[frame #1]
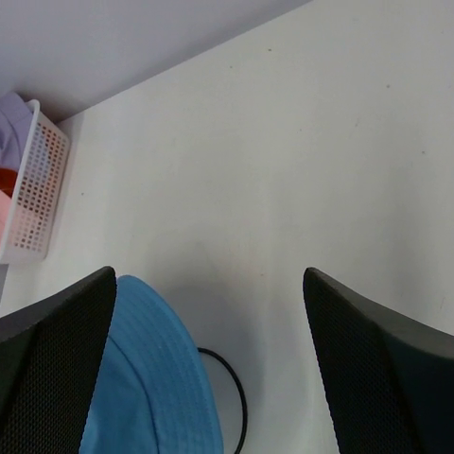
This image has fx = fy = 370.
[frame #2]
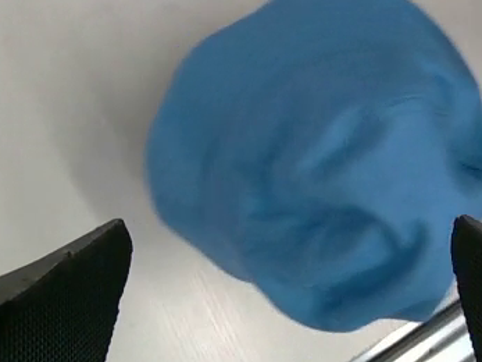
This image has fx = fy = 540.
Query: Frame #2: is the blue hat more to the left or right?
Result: right
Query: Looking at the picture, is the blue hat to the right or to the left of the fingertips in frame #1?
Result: left
